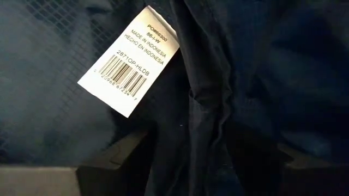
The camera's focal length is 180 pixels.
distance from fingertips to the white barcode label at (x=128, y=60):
5.6 centimetres
